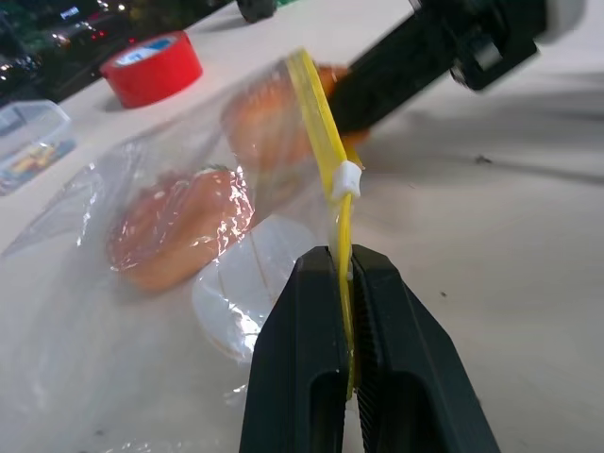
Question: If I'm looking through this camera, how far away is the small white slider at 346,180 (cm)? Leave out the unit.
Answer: 9.6

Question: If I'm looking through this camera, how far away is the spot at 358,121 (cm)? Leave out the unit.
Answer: 17.8

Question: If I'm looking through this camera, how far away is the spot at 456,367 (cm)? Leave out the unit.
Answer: 6.2

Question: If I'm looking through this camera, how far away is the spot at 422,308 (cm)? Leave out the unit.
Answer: 7.0

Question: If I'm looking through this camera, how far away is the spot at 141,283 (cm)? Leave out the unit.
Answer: 18.4

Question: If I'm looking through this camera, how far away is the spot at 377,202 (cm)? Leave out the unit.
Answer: 17.7

